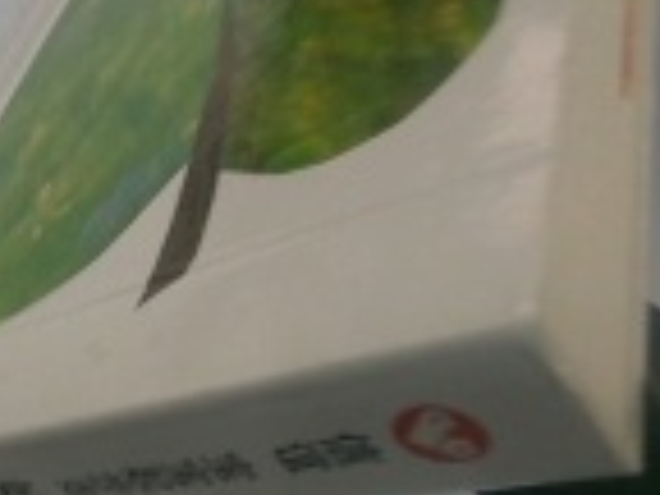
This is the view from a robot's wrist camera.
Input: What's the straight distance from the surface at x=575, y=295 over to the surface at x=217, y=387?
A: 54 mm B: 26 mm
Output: B
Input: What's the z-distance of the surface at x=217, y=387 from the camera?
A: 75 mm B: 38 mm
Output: A
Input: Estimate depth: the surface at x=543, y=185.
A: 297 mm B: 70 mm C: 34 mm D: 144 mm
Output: B
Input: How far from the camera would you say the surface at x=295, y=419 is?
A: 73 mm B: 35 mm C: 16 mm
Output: A
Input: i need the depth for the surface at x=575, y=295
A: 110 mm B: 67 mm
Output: B
